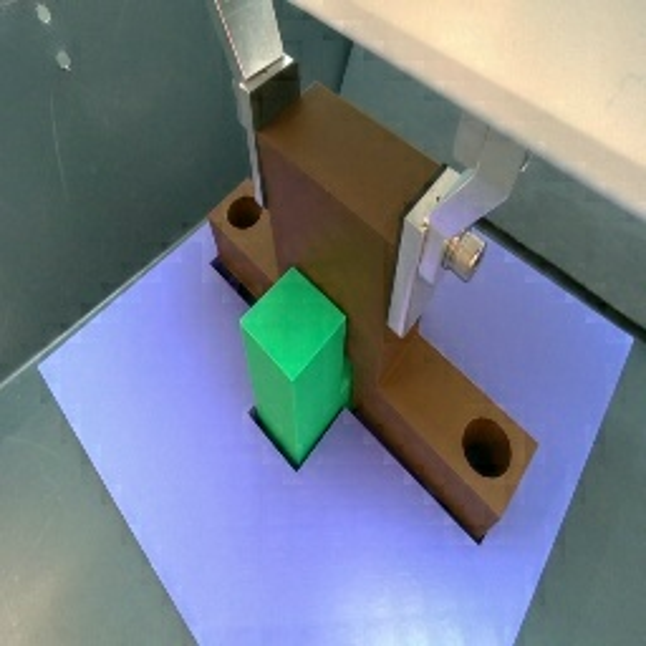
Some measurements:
[request] How far is pixel (296, 604) to the green block seen at (293, 362), in millimetres? Answer in JSON.
[reply] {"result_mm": 74}
[request] Depth-wise, pixel (18, 490) or pixel (296, 604): which comes first? Answer in JSON.
[reply] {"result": "pixel (296, 604)"}
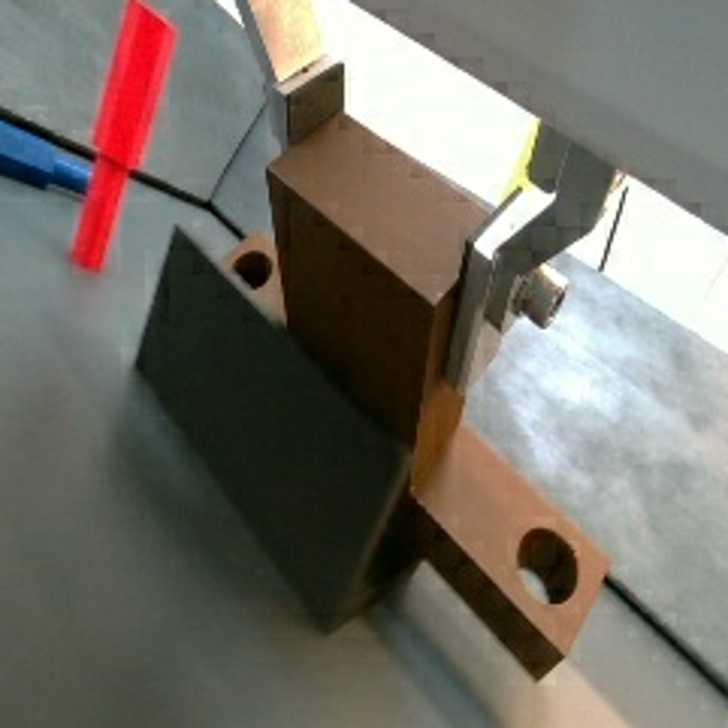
[request] How far is pixel (170, 297) to the dark fixture seen at (264, 439), in millimetres? Answer in JSON.
[reply] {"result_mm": 64}
[request] Depth-wise, pixel (708, 454) or pixel (333, 575): which comes first? Answer in JSON.
[reply] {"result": "pixel (333, 575)"}
